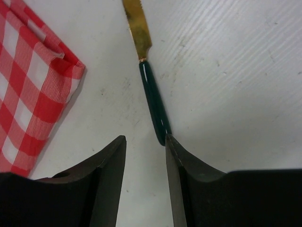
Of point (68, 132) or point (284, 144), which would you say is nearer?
point (284, 144)

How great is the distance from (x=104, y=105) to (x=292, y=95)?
0.552 feet

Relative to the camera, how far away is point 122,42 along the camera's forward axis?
0.582 feet

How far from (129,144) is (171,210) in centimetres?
8.5

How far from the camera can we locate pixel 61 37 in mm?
201

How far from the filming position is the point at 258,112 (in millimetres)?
151

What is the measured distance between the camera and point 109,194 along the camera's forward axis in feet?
0.301

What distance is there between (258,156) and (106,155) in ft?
0.426

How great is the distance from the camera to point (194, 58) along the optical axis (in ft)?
0.520

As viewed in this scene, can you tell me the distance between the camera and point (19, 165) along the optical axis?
0.815ft

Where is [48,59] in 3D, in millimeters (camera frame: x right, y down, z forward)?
(-101, -54, 181)

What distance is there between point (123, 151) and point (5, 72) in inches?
7.83

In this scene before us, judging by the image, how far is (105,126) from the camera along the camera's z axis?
0.206 meters

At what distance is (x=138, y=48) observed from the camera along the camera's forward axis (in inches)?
6.73

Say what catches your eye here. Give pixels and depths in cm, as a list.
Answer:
- gold blade (137, 28): 16.9 cm
- dark green handle (153, 99): 17.1 cm

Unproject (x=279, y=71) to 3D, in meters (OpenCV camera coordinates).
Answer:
(0.096, -0.033, 0.139)

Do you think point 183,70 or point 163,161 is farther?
point 163,161

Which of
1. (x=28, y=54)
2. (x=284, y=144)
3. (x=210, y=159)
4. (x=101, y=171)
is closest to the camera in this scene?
(x=101, y=171)
